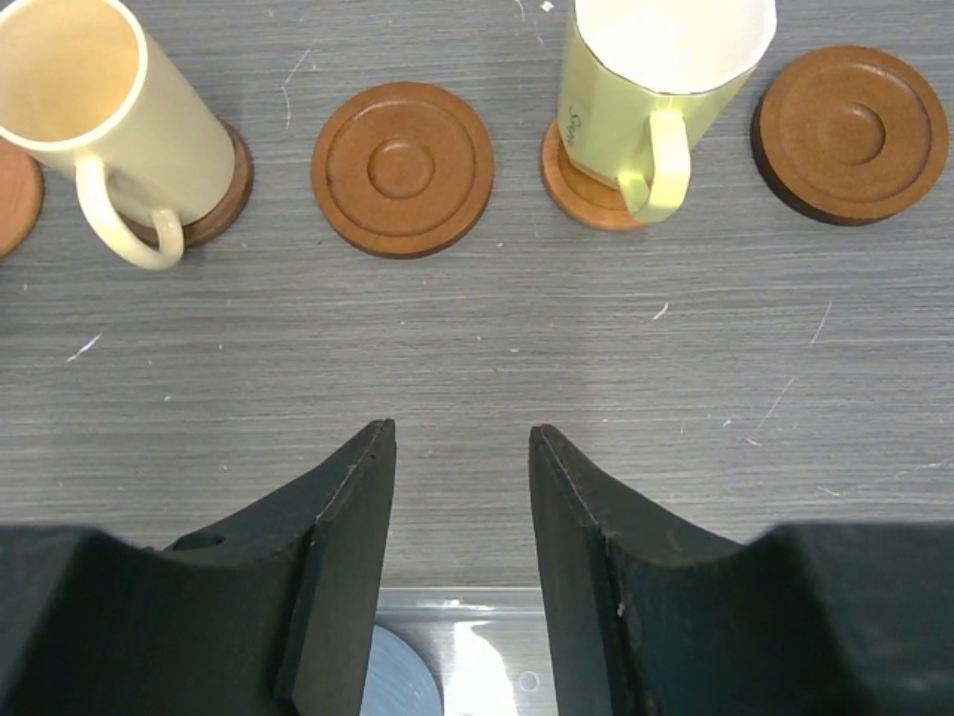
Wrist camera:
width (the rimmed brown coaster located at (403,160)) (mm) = 107
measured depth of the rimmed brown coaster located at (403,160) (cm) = 35.2
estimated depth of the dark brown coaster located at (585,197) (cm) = 34.4
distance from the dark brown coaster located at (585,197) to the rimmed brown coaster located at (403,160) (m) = 0.111
